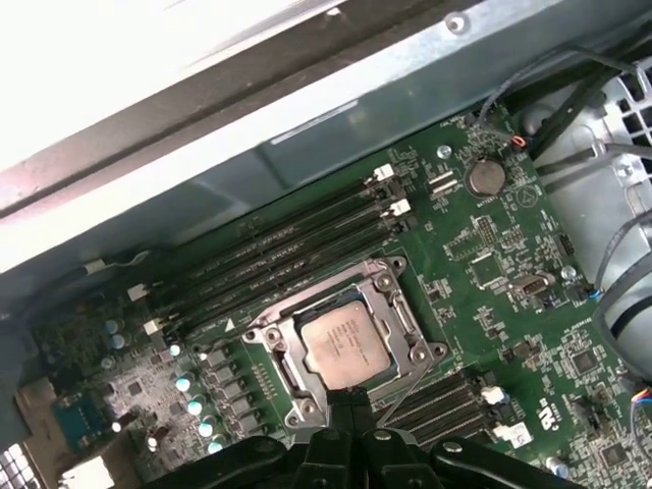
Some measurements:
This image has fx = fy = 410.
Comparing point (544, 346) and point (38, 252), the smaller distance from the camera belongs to point (38, 252).
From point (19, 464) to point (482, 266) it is 10.2 inches.
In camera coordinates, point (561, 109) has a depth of 9.4 inches.
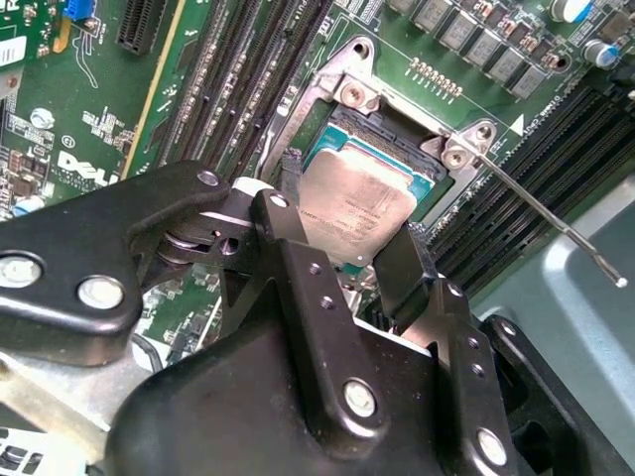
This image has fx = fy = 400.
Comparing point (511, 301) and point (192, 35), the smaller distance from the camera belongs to point (192, 35).
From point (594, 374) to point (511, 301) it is 2.0 inches.
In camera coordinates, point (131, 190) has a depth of 3.4 inches.
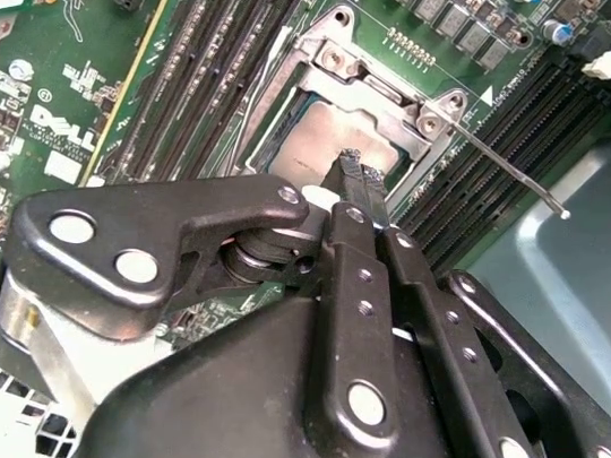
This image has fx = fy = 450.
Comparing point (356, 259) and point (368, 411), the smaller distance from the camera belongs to point (368, 411).
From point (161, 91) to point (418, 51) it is 3.9 inches.
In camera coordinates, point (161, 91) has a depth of 6.8 inches.
